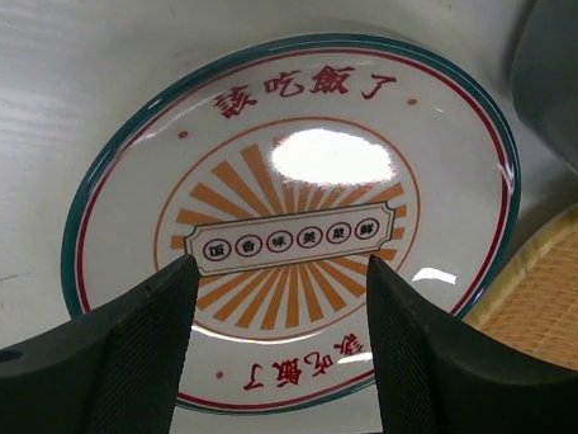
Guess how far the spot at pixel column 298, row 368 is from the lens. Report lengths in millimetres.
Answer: 269 mm
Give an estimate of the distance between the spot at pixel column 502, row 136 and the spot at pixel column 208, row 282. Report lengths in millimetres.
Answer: 142 mm
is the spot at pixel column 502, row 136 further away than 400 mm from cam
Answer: no
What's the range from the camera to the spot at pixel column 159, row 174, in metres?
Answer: 0.189 m
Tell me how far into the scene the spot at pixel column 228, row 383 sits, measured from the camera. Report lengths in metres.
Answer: 0.256 m
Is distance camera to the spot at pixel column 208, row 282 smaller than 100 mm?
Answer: no
